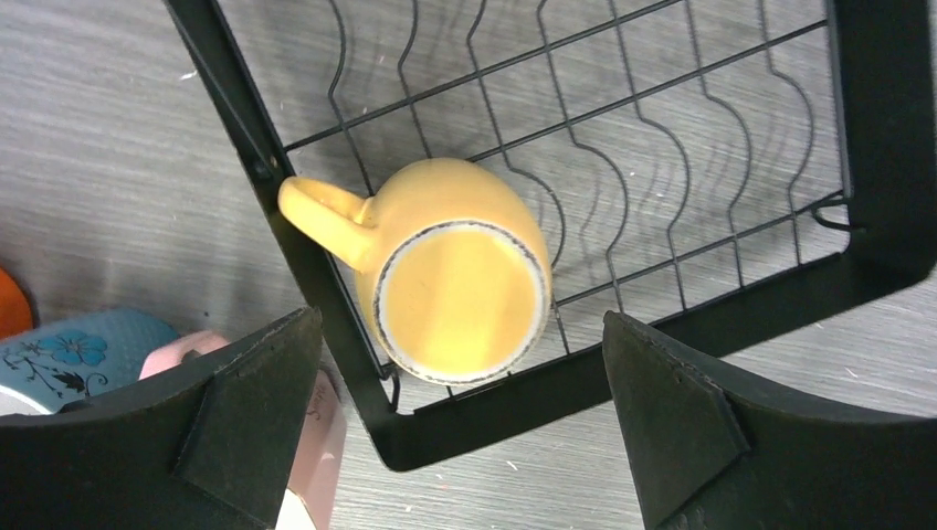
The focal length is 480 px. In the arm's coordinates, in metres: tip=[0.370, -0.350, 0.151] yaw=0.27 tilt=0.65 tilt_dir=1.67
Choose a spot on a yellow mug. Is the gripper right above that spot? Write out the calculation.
Yellow mug: at (440, 243)
Going straight down, the gripper lands at: (459, 321)
Error right in the image ≈ -0.005 m
Error up in the image ≈ 0.025 m
Image right, in the arm's axes = (cos(yaw), sin(yaw)) = (cos(0.27), sin(0.27)) = (0.964, 0.267)
Image up, in the arm's axes = (-sin(yaw), cos(yaw)) = (-0.267, 0.964)
Move = error right * image right + error up * image up = -0.005 * (0.964, 0.267) + 0.025 * (-0.267, 0.964) = (-0.011, 0.023) m
Target = tip + move = (0.370, -0.350) + (-0.011, 0.023) = (0.359, -0.327) m
Length of the move = sqrt((-0.011)^2 + 0.023^2) = 0.025 m
Lined up (within 0.02 m)? 0.025 >= 0.02, so no
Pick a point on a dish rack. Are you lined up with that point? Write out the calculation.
Dish rack: at (753, 300)
Going straight down, the gripper lands at: (459, 321)
Error right in the image ≈ 0.170 m
Error up in the image ≈ -0.025 m (measured parallel to the ground, though from here the point appears above the landing spot)
Image right, in the arm's axes = (cos(yaw), sin(yaw)) = (cos(0.27), sin(0.27)) = (0.964, 0.267)
Image up, in the arm's axes = (-sin(yaw), cos(yaw)) = (-0.267, 0.964)
Move = error right * image right + error up * image up = 0.170 * (0.964, 0.267) + (-0.025) * (-0.267, 0.964) = (0.171, 0.021) m
Target = tip + move = (0.370, -0.350) + (0.171, 0.021) = (0.541, -0.329) m
Length of the move = sqrt(0.171^2 + 0.021^2) = 0.172 m
Lined up (within 0.02 m)? 0.172 >= 0.02, so no
